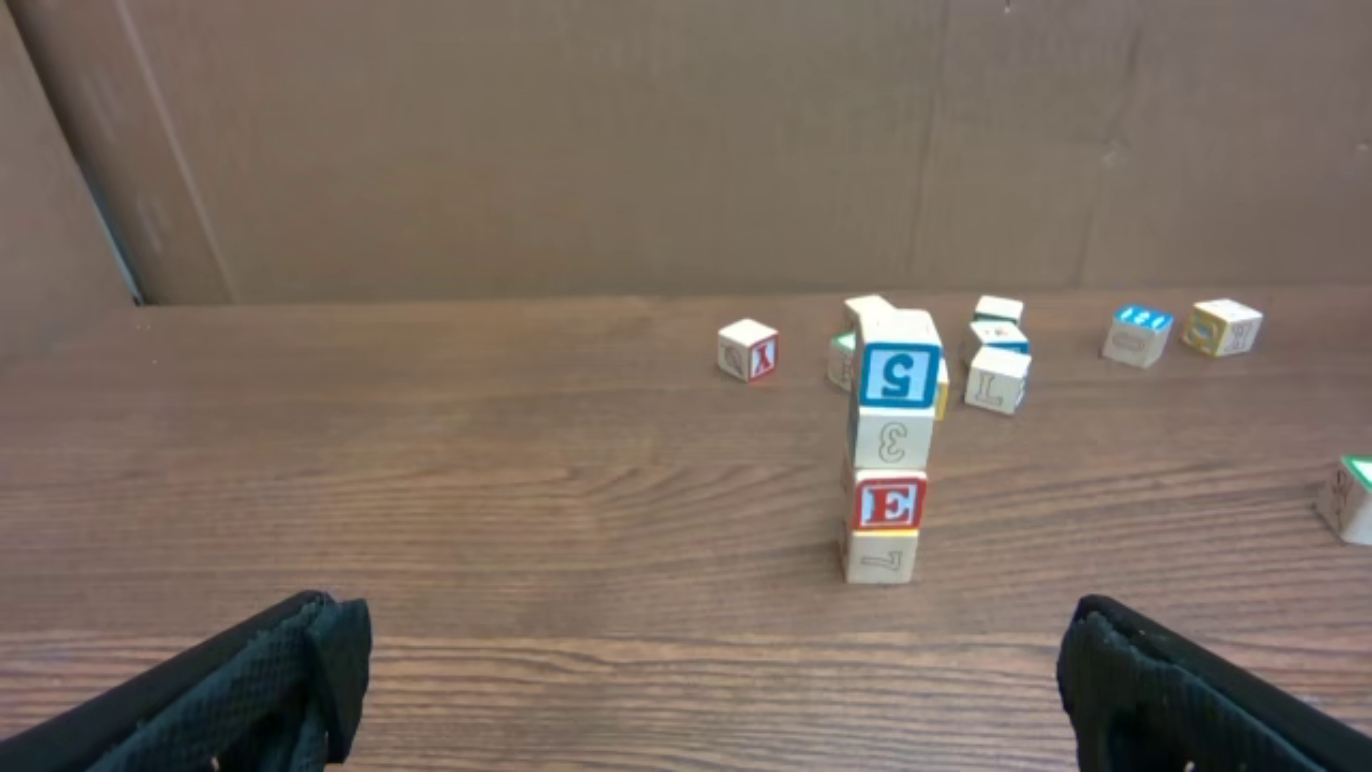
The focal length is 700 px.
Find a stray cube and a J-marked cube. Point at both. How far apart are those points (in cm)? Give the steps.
Stray cube: at (1141, 329), depth ≈ 47.1 cm
J-marked cube: at (744, 339), depth ≈ 47.2 cm
Gap in the image plane ≈ 27.1 cm
Depth gap = 47.2 − 47.1 = 0.1 cm
Total distance = √(gap in the image plane² + depth gap²) = √(27.1² + 0.1²) = 27.1 cm
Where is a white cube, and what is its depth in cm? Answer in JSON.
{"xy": [997, 309], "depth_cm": 49.7}
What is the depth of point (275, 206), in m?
0.62
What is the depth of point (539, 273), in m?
0.64
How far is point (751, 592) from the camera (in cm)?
31.8
